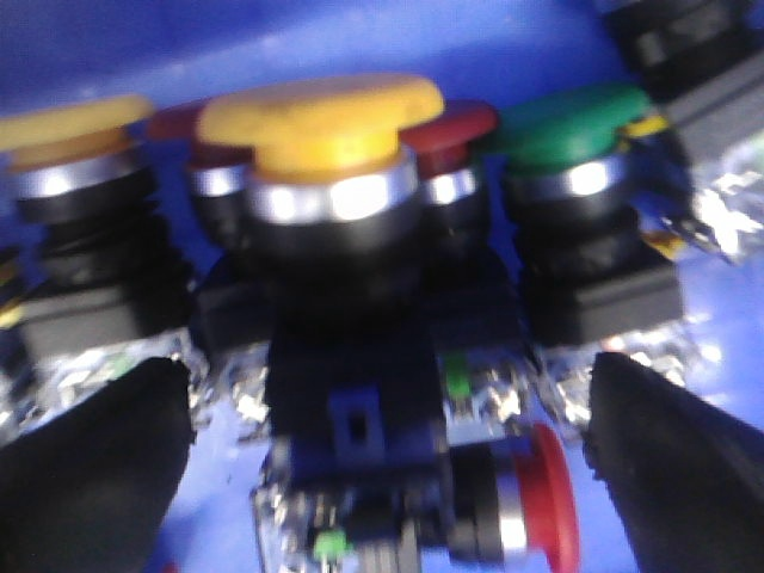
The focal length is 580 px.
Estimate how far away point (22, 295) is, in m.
0.133
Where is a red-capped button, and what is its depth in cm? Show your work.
Location: (542, 470)
Edges: (522, 504), (572, 495)
Apparent span = √((572 - 522)² + (504 - 495)²) = 51 px
True span ≈ 1.2 cm
Depth = focal length × true span / apparent span = 580 × 1.2 / 51 = 13.6 cm
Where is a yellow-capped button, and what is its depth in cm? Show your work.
Location: (327, 128)
Edges: (215, 143), (438, 114)
Apparent span = √((438 - 215)² + (143 - 114)²) = 225 px
True span ≈ 3.3 cm
Depth = focal length × true span / apparent span = 580 × 3.3 / 225 = 8.5 cm
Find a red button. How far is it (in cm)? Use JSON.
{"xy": [173, 122], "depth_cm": 11.8}
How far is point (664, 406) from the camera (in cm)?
8.3
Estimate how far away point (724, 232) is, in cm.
13.0
